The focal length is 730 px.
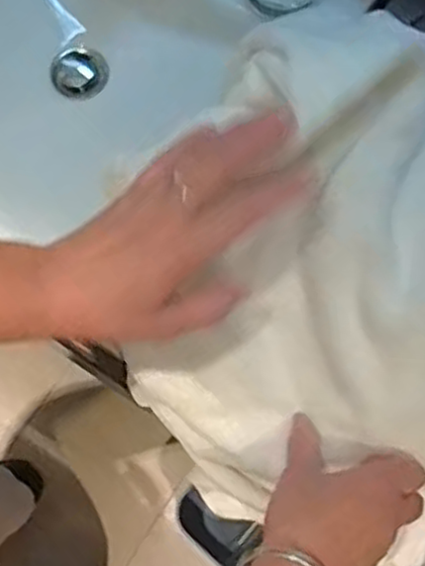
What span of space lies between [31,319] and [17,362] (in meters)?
0.949

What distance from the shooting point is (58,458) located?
1.304 m

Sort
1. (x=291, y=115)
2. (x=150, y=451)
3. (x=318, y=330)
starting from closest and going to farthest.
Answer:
(x=291, y=115) < (x=318, y=330) < (x=150, y=451)

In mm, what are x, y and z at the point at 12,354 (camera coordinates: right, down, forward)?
(-362, 130, 1292)

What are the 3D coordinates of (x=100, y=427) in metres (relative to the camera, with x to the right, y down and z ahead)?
(-0.206, 0.266, 1.316)

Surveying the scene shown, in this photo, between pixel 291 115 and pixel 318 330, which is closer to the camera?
pixel 291 115

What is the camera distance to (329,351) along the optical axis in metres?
0.490

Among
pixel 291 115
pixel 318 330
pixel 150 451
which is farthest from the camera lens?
pixel 150 451

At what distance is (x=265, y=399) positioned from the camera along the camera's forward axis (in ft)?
1.758

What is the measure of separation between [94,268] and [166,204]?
5.3 cm

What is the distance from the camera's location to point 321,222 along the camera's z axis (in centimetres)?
47.7

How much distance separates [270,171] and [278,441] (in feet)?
0.702

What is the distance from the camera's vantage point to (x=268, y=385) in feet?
1.757

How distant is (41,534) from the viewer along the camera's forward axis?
1.286 meters

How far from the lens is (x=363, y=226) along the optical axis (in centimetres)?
47.6

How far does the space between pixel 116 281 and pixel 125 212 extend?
40 millimetres

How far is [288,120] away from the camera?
0.413 metres

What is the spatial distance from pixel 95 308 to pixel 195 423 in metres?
0.182

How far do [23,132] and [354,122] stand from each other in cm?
61.8

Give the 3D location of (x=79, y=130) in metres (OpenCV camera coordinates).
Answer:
(-0.179, -0.204, 0.974)

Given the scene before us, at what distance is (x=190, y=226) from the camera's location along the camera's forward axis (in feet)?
1.320
